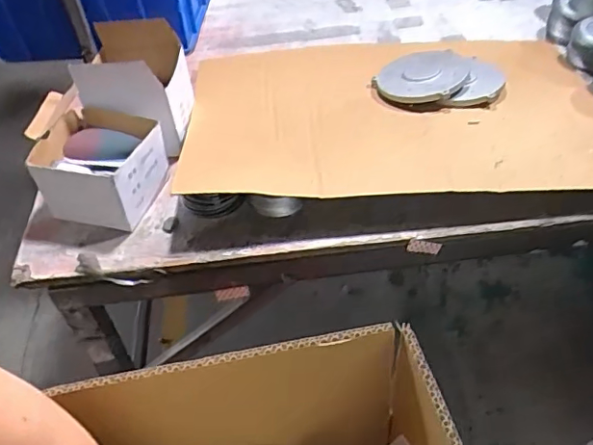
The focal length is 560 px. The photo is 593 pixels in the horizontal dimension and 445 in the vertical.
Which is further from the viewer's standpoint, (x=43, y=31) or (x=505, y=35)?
(x=505, y=35)

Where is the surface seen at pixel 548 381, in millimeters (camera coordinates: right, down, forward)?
(619, 392, 1367)

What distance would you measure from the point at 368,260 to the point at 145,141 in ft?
1.169

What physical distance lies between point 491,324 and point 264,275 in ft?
3.092

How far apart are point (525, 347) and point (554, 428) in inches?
7.77

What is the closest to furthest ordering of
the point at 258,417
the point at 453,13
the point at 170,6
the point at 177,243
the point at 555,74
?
1. the point at 258,417
2. the point at 177,243
3. the point at 555,74
4. the point at 170,6
5. the point at 453,13

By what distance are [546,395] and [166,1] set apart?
1269 millimetres

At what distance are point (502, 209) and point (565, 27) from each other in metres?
0.611

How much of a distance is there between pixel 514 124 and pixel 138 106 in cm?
58.6

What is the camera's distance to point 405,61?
99.5 centimetres

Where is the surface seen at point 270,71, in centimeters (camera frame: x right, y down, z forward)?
(-5.6, -31.9, 117.8)

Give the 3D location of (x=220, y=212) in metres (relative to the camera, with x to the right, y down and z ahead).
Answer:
(-0.107, -0.014, 0.786)

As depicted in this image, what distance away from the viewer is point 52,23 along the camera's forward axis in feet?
3.577

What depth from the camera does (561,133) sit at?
35.18 inches

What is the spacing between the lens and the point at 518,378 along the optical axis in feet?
4.609

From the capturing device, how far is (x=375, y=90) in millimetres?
984

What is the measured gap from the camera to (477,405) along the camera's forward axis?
4.689 feet

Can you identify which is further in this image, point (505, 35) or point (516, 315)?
point (516, 315)

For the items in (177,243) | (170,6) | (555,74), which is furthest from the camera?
(170,6)

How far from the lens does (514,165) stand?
81.0 centimetres

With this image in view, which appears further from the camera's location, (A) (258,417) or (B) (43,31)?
(B) (43,31)

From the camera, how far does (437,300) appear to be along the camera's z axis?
162.7 cm

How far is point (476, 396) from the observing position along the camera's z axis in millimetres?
1439
